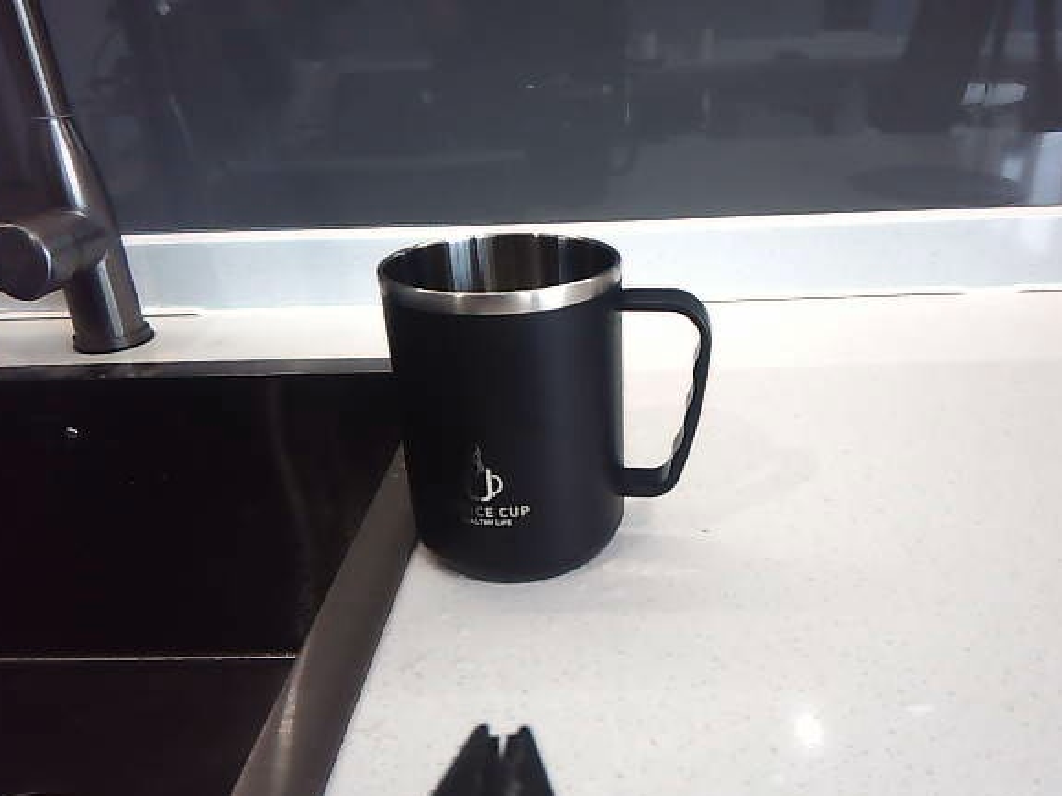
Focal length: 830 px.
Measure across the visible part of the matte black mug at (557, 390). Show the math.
True size: about 12.6 cm
Opposite edges: (534, 236), (583, 562)
Size in the image = sqrt((583 - 534)^2 + (562 - 236)^2) = 330 px
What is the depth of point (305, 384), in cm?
47.7
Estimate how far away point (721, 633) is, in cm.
27.3
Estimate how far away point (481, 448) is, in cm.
27.5
